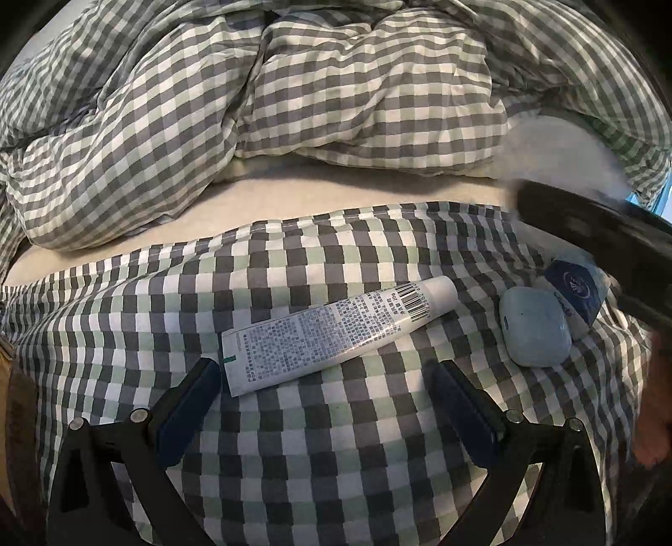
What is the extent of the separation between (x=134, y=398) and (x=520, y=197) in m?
0.195

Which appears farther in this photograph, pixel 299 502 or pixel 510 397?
pixel 510 397

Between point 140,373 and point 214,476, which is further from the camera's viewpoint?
point 140,373

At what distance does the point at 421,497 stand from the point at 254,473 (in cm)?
6.6

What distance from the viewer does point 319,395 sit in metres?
0.098

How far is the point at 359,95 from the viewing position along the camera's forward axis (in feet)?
0.452

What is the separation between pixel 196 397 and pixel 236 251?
0.247ft

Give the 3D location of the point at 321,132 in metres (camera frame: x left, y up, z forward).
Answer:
(0.004, 0.111, 0.163)

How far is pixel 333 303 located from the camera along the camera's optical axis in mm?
120

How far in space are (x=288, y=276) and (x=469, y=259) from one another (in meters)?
0.112

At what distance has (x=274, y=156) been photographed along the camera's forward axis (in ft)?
0.674

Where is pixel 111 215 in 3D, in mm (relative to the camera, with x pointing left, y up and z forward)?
(165, 55, 141)

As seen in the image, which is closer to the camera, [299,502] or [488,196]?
[299,502]

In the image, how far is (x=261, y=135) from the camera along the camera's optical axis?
0.174 meters

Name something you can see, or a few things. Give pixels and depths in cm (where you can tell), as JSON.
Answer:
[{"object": "pale blue case", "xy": [536, 328], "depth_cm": 10.2}, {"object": "crumpled gingham duvet", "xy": [294, 105], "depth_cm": 15.1}, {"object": "blue tissue pack", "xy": [578, 294]}, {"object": "white tube", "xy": [340, 332], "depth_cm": 11.2}, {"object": "checked cloth", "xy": [294, 462], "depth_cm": 8.1}]

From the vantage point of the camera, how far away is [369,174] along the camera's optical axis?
21.3cm

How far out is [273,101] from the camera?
0.495 ft

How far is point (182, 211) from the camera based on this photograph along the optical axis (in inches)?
7.49
